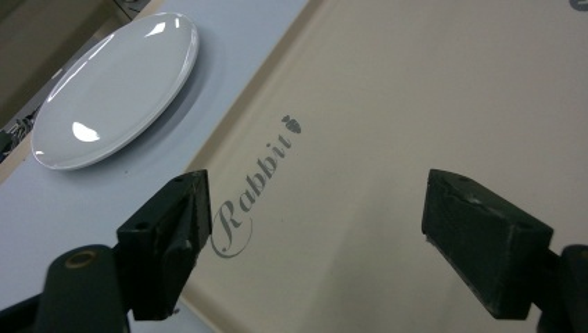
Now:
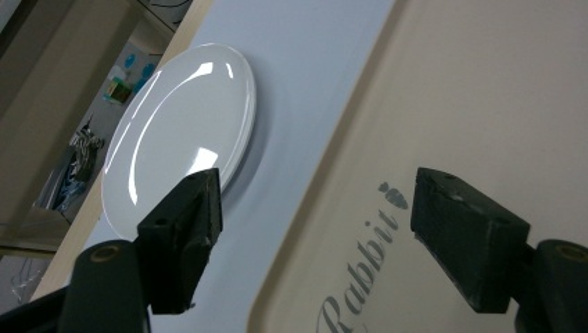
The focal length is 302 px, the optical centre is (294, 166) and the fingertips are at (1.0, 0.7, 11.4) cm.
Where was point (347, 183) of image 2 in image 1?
[258, 117]
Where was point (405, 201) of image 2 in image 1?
[299, 128]
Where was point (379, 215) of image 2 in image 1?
[278, 139]
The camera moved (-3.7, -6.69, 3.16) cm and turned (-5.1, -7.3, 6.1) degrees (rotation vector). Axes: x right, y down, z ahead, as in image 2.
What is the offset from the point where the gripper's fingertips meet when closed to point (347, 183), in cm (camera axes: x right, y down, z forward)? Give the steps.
Same point in image 1: (258, 117)
Lens distortion: small
Corrected for the turn = (258, 117) rotated by (5.1, 7.3, -6.1) degrees = (290, 92)
Disparity in y = 92 - 183 = -91 px
Pixels from centre = 92 - 166 = -74 px
Depth = (focal length * move down - pixels from centre * move ahead) / disparity = (302 * (-6.69) - (-74) * 3.16) / (-91) = (-2020.38 - (-233.84)) / (-91) = -1786.54 / (-91) = 19.6 cm
Right of the camera = (x - centre x) * depth / focal length = (347 - 294) * 19.6 / 302 = 3.4 cm
Down from the camera = (y - centre y) * depth / focal length = (183 - 166) * 19.6 / 302 = 1.1 cm
From the fingertips = (right, down, depth) - fingertips = (3.4, 1.1, 19.6) - (1.0, 0.7, 11.4) = (2.4, 0.4, 8.2) cm
Is that point where the fingertips would close? no
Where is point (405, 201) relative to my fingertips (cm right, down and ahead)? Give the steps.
Same point in image 1: (299, 128)
Lens distortion: small
Corrected for the turn = (299, 128) rotated by (5.1, 7.3, -6.1) degrees = (332, 97)
Disparity in y = 97 - 201 = -104 px
Pixels from centre = 97 - 166 = -69 px
Depth = (focal length * move down - pixels from centre * move ahead) / disparity = (302 * (-6.69) - (-69) * 3.16) / (-104) = (-2020.38 - (-218.04)) / (-104) = -1802.34 / (-104) = 17.3 cm
Right of the camera = (x - centre x) * depth / focal length = (405 - 294) * 17.3 / 302 = 6.4 cm
Down from the camera = (y - centre y) * depth / focal length = (201 - 166) * 17.3 / 302 = 2.0 cm
From the fingertips = (right, down, depth) - fingertips = (6.4, 2.0, 17.3) - (1.0, 0.7, 11.4) = (5.4, 1.3, 5.9) cm
Is that point where the fingertips would close? no
